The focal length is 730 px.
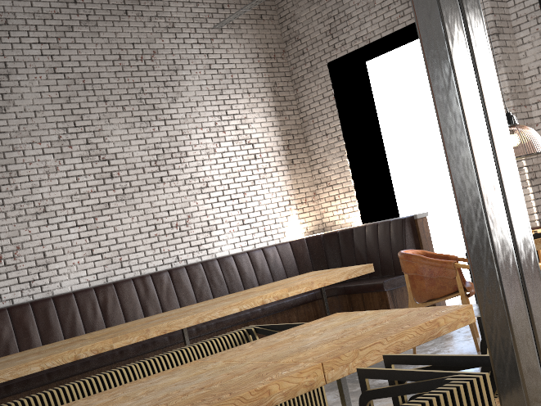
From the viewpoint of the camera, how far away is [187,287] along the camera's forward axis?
8.18m

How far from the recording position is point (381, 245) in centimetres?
864

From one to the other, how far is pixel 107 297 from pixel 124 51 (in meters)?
3.01

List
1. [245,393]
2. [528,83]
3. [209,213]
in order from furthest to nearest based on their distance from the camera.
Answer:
[209,213] > [528,83] > [245,393]

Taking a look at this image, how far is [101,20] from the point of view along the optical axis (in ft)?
28.4

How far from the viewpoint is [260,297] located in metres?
6.67

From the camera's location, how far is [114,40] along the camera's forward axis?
8.70 meters

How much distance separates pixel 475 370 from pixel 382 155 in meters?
5.13

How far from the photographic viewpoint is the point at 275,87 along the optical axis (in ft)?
33.0

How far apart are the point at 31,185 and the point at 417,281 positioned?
4.26m

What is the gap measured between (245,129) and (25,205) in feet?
10.1

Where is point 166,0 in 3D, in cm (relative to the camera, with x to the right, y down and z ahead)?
(-131, -255, 923)

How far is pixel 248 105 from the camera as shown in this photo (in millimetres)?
9736

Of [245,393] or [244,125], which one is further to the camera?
[244,125]

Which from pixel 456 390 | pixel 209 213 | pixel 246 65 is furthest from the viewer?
pixel 246 65

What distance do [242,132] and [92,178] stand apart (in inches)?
87.1

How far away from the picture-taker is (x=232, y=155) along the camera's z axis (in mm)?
9444

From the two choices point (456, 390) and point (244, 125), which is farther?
point (244, 125)

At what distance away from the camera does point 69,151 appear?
816cm

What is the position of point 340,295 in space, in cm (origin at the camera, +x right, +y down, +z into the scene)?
(83, 111, 863)

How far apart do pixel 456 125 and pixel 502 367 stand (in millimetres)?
279

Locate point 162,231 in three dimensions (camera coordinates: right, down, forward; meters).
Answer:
(-1.27, 0.33, 8.67)

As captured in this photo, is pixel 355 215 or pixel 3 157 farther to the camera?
pixel 355 215
